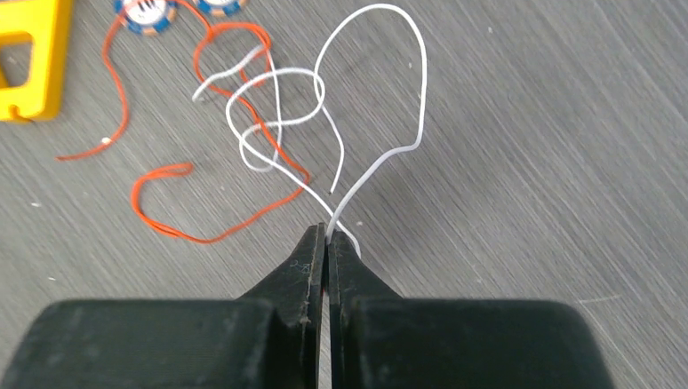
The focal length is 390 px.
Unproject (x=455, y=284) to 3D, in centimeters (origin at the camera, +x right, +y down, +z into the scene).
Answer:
(7.3, 6.0, 25.5)

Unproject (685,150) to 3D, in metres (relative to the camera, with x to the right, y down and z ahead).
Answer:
(0.228, -0.029, 0.260)

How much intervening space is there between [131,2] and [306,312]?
262mm

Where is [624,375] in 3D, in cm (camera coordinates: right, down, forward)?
(18.7, 12.1, 26.0)

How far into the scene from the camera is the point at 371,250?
25.3cm

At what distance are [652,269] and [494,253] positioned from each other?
0.352 feet

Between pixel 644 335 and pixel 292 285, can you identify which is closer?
pixel 292 285

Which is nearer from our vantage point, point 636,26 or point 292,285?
point 292,285

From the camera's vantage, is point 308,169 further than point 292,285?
Yes

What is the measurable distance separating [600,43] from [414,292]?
0.206m

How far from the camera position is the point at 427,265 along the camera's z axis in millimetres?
255

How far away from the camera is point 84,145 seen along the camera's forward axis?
24.6 cm

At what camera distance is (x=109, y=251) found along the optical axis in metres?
0.247

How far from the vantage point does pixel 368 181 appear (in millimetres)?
253

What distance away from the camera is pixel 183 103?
248mm

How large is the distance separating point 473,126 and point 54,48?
0.271 metres

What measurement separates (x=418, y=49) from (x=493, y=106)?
6.2 cm

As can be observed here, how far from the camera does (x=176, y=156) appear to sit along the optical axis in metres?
0.248

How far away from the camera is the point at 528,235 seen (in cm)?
25.7

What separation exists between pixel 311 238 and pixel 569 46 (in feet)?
0.764

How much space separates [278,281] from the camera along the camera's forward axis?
91 mm
